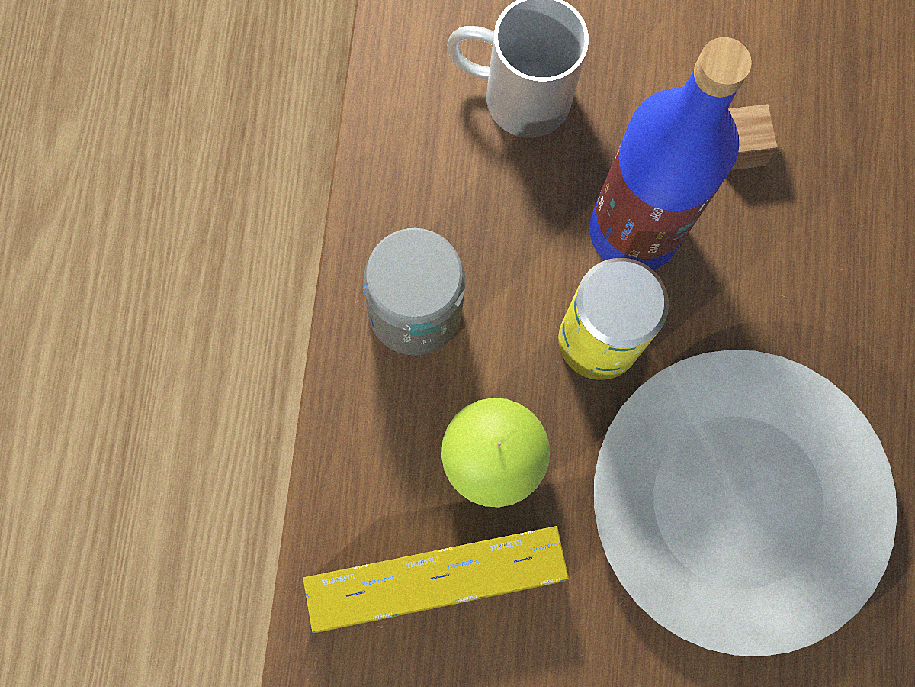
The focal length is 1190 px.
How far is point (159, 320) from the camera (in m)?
1.79
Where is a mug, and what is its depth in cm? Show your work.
Pixel: (532, 52)
Opposite edges: (486, 93), (585, 23)
Size in the image = √((585 - 486)² + (93 - 23)²) = 121 px
Real size ≈ 10.1 cm
Depth = focal length × real size / size in the image = 1190 × 10.1 / 121 = 99.3 cm
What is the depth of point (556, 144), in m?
1.00
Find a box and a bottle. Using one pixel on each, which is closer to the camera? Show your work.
Box: pixel (435, 579), depth ≈ 87.0 cm
Bottle: pixel (672, 160), depth ≈ 77.7 cm
Depths: 77.7 < 87.0
Closer to the camera: bottle
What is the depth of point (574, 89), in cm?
95.6
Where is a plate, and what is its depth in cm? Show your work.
Pixel: (745, 503)
Opposite edges: (745, 350), (745, 655)
Size in the image = 655 - 350 = 305 px
Real size ≈ 23.2 cm
Depth = focal length × real size / size in the image = 1190 × 23.2 / 305 = 90.5 cm
